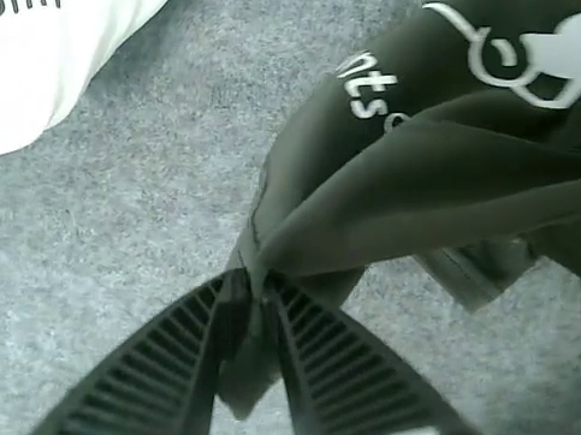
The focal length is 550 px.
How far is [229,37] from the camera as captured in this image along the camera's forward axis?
221mm

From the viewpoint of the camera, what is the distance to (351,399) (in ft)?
0.301

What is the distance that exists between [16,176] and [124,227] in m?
0.053

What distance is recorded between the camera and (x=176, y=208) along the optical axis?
0.242 m

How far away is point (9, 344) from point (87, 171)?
9.9cm

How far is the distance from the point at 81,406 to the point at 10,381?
0.218 meters

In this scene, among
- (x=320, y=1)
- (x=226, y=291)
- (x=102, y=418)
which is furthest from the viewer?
(x=320, y=1)

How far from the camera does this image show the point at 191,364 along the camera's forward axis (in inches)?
3.93

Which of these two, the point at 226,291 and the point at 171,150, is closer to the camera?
the point at 226,291

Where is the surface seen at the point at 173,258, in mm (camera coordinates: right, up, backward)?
(-53, -19, -249)

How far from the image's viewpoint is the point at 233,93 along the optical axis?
0.741ft

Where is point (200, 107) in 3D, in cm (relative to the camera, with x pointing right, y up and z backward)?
(-3.8, 4.6, -22.7)

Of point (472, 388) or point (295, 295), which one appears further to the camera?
point (472, 388)

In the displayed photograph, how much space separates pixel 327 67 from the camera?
0.739 feet

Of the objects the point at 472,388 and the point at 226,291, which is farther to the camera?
the point at 472,388

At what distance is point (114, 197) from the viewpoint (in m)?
0.242

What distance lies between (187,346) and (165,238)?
0.484ft

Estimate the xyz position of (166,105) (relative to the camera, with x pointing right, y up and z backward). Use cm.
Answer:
(-5.2, 4.7, -22.7)

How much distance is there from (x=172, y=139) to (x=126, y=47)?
4.2 cm

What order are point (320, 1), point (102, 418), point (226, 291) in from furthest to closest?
point (320, 1), point (226, 291), point (102, 418)

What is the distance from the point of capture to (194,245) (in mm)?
247

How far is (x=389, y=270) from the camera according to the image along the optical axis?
0.799 ft

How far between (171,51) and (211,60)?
17 mm
